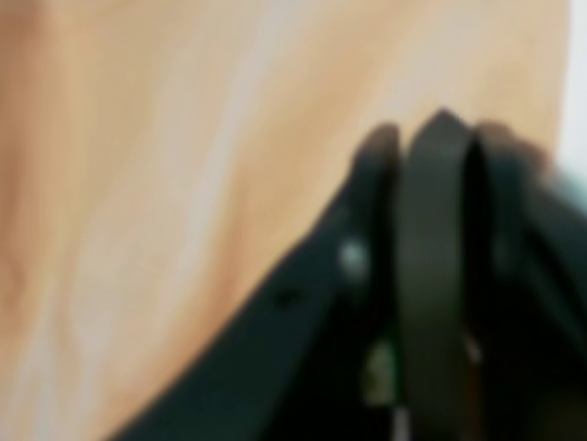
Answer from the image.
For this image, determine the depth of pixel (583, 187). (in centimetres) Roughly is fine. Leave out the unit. 13
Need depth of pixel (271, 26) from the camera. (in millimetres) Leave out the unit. 165
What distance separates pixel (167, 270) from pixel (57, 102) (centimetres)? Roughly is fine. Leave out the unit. 6
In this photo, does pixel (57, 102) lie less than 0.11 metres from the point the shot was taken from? no
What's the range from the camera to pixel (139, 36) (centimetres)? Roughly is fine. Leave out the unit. 19
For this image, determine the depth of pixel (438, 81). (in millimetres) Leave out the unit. 140
